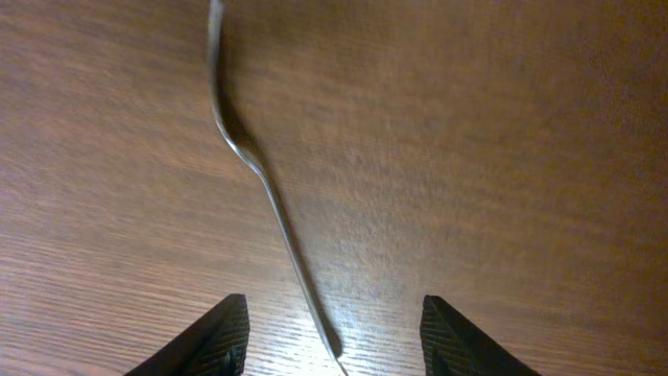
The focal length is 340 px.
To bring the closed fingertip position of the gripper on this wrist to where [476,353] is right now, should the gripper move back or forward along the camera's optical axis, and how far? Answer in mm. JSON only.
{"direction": "back", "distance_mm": 33}

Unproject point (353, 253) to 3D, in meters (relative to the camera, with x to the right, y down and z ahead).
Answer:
(0.012, 0.035, 0.180)

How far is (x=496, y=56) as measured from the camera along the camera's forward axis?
0.170 m

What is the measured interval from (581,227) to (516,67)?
0.100 m

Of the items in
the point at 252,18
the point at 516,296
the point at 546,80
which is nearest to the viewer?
the point at 252,18

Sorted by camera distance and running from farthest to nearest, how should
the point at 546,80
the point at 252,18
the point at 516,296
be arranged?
the point at 516,296 → the point at 546,80 → the point at 252,18

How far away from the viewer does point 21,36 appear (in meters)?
0.146

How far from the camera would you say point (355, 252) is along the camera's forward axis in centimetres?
18.0

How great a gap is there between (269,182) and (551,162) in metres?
0.152

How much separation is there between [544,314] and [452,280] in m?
0.065

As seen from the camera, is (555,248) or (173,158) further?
(555,248)

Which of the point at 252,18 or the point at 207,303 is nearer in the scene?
the point at 252,18

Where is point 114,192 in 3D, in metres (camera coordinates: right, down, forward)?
(-0.104, 0.003, 0.161)

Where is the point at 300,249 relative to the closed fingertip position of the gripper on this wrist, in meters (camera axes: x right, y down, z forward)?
(-0.016, -0.002, 0.082)

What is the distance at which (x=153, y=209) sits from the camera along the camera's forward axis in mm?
165

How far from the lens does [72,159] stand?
0.157 metres

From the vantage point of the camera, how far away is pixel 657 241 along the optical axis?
20.0 cm

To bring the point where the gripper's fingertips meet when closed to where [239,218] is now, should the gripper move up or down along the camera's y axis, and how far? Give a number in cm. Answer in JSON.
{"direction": "up", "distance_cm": 1.9}

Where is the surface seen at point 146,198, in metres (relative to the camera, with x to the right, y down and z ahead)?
(-0.089, 0.006, 0.164)

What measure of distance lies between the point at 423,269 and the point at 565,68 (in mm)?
130

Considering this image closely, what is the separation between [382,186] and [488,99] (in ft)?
0.232

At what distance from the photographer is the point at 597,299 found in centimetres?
20.3

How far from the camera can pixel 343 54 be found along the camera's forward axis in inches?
6.38

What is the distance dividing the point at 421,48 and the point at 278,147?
0.085m

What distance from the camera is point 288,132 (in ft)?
0.543

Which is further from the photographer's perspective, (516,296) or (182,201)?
(516,296)

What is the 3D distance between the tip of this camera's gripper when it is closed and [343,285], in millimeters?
90
